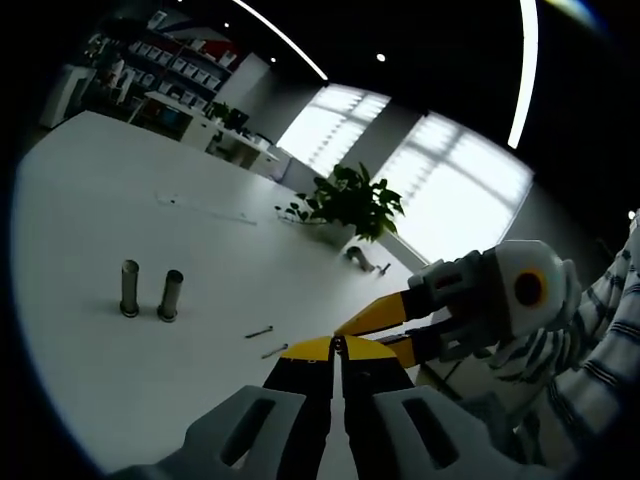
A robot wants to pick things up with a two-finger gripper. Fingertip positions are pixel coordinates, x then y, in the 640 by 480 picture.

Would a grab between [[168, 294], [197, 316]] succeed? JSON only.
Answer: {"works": false, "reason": "finger_hits_object"}

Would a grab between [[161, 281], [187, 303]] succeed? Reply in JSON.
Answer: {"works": true}

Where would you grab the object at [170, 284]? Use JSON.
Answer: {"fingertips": [[154, 288], [187, 300]]}

